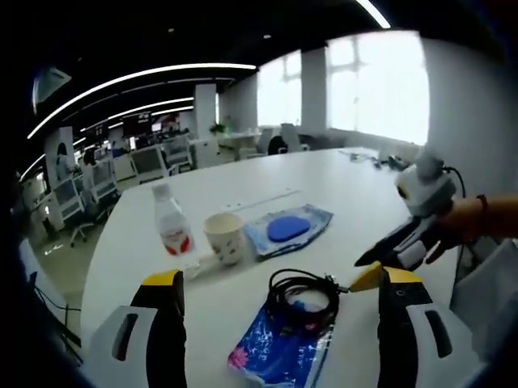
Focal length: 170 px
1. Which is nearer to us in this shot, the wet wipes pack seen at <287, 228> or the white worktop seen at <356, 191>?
wet wipes pack
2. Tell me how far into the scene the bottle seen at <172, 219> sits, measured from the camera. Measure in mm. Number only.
216
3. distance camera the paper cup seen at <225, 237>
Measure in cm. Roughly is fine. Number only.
27
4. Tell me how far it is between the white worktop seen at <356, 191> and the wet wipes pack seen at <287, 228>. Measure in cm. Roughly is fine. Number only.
38
